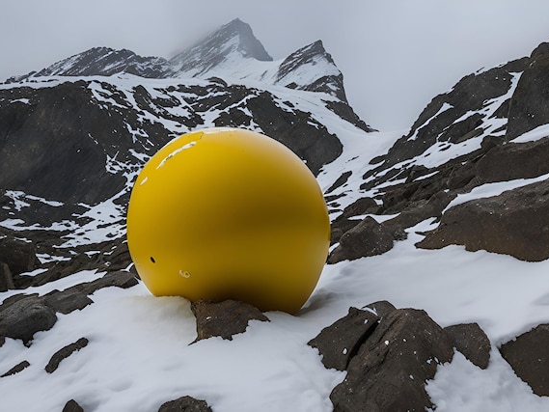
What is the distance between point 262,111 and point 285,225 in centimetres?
7217

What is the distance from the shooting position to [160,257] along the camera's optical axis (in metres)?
5.53

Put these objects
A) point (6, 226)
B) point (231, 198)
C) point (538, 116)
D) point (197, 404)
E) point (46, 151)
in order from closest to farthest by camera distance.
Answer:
point (197, 404) < point (231, 198) < point (538, 116) < point (6, 226) < point (46, 151)

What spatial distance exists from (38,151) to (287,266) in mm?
69611

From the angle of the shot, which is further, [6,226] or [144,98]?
[144,98]

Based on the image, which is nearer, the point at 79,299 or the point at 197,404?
the point at 197,404

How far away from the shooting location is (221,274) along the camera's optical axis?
17.6 feet

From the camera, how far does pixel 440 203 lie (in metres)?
10.1

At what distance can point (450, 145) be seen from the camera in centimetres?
3865

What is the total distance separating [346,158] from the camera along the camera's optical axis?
6271 cm

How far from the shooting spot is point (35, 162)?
6265 cm

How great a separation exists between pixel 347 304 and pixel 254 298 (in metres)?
1.37

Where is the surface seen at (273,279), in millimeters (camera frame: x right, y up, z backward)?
(-13, -974, -5465)

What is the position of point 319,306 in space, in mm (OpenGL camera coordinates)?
(677, -1498, -6148)

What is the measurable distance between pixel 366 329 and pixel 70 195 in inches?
2510

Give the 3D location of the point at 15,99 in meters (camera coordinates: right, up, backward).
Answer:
(-41.90, 17.20, -66.18)

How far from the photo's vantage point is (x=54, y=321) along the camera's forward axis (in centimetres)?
705

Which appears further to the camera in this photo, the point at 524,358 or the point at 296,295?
the point at 296,295

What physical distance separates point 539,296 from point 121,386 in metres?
4.44

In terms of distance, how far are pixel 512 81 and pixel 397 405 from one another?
57183mm

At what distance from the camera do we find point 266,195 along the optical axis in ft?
17.4

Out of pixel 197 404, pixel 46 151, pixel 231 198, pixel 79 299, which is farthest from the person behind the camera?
pixel 46 151

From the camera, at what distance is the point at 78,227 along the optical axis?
47200 mm
